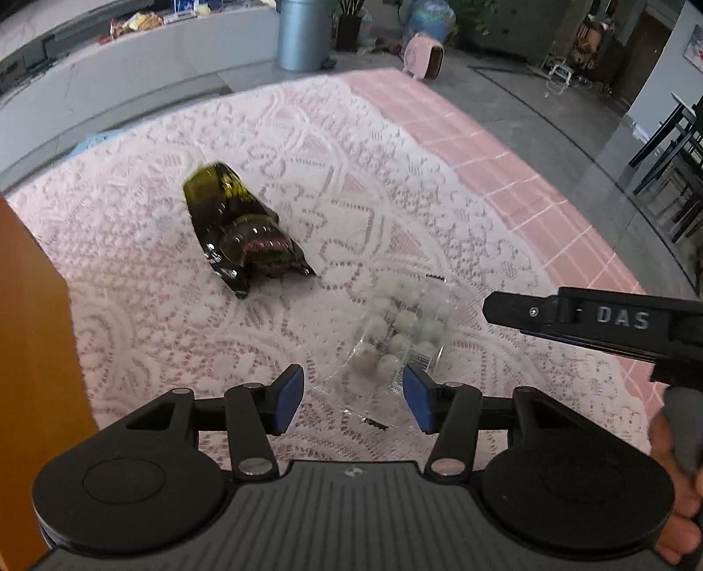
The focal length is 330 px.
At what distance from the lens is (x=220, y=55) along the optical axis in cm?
111.2

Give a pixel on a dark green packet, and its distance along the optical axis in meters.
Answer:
[239, 233], 0.199 meters

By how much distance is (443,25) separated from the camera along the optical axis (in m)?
1.553

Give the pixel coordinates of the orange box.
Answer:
[35, 351]

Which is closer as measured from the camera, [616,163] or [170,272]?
[170,272]

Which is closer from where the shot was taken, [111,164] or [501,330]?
[501,330]

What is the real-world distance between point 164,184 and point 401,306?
23.0 centimetres

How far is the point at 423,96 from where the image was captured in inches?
16.28

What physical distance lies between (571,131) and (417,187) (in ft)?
6.778

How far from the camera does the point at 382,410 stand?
18.7 cm

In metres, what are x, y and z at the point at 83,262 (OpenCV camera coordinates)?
(-0.219, -0.024, 0.198)

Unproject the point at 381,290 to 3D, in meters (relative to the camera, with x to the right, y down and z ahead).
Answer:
(0.019, -0.002, 0.228)

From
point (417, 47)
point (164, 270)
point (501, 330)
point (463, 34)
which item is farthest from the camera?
point (463, 34)

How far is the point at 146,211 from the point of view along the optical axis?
23.1cm

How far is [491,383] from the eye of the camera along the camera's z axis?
20.6cm

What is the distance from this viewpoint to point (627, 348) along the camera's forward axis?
0.277 ft

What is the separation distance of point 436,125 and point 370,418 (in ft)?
1.152

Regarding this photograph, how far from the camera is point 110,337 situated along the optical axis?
0.177 meters

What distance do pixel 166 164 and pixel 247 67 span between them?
4.545 feet
